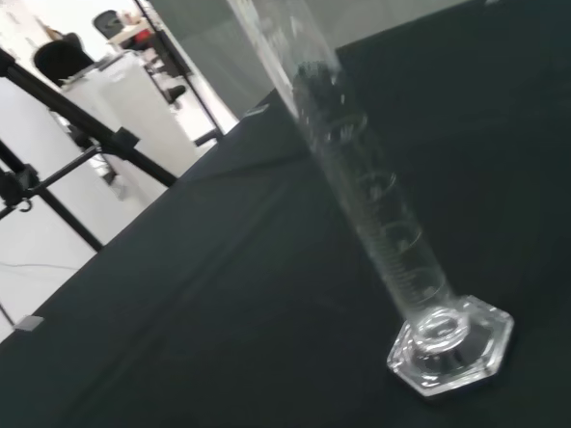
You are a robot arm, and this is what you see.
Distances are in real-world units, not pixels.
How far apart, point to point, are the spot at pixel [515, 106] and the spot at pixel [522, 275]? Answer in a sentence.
It comes to 20.8 centimetres.
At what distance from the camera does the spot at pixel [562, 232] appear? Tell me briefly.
Around 32.4 centimetres.
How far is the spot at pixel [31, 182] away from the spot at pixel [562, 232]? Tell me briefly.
About 80.6 centimetres.
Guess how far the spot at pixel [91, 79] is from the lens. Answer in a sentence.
Its depth is about 269.2 centimetres.
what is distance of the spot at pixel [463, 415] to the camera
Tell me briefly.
Estimated at 26.0 centimetres.
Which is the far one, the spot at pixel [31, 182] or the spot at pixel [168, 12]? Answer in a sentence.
The spot at pixel [168, 12] is the farther one.
